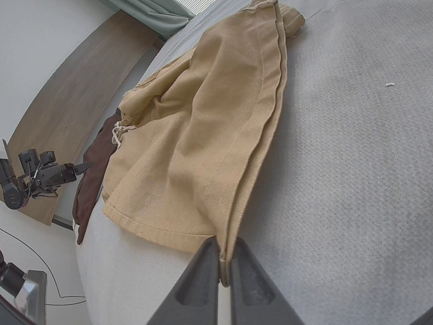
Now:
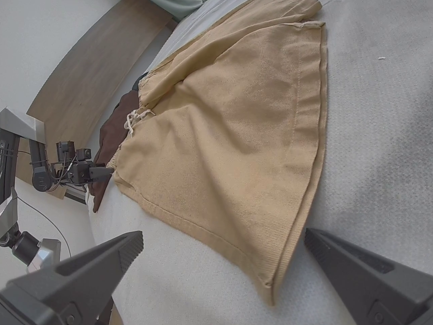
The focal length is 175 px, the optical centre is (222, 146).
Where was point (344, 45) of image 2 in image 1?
[338, 67]
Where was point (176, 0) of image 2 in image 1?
[162, 19]
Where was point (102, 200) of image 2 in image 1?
[86, 229]
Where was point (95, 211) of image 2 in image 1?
[79, 243]
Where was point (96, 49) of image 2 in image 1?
[82, 70]
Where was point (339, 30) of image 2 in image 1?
[331, 47]
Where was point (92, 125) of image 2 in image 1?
[78, 148]
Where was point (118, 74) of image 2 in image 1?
[105, 95]
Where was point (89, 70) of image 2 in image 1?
[75, 92]
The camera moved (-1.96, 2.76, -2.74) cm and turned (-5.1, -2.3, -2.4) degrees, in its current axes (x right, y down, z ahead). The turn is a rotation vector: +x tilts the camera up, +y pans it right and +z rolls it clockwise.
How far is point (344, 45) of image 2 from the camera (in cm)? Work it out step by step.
In image 1: (338, 67)
Lens distortion: too large to triangulate
Depth by eye ≈ 11.6 cm
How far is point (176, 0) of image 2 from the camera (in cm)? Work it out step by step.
In image 1: (162, 19)
Lens distortion: too large to triangulate
Depth by eye ≈ 99.2 cm
